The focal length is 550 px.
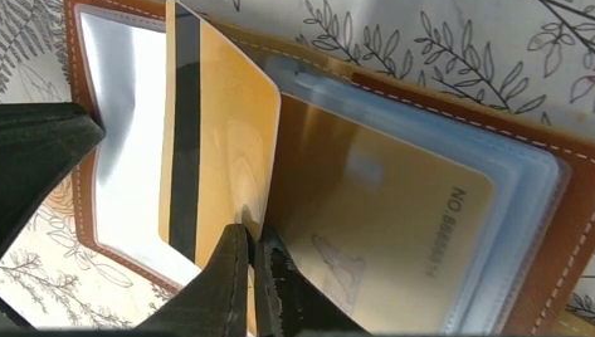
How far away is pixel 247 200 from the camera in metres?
0.140

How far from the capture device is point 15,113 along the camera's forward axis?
0.521 feet

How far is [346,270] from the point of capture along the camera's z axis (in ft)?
0.460

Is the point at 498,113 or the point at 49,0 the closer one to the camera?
the point at 498,113

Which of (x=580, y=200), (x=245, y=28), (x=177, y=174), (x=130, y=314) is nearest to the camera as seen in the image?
(x=580, y=200)

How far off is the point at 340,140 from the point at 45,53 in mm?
119

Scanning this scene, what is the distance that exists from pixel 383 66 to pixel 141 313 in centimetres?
15.3

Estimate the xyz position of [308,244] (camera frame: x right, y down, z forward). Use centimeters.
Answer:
(0.3, 2.0, 14.3)

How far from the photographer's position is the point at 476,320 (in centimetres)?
12.9

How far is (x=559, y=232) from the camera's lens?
0.116 metres

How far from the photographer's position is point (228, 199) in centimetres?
15.1

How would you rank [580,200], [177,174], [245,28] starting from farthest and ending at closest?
[177,174], [245,28], [580,200]

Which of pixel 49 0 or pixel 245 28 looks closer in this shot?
pixel 245 28

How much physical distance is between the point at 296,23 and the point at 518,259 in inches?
2.91

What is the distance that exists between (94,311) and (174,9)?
0.510 ft

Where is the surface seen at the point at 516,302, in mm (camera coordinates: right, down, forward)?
(49, 30, 125)

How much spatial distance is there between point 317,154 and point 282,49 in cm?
2.8

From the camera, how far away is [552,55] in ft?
0.360

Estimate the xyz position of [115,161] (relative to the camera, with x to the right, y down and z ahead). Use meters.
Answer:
(-0.064, -0.002, 0.186)

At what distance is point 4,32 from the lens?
19.2 cm

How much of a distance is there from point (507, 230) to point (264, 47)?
7.0 cm

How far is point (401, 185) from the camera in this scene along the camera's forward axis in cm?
12.2

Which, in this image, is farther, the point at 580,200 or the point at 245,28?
the point at 245,28
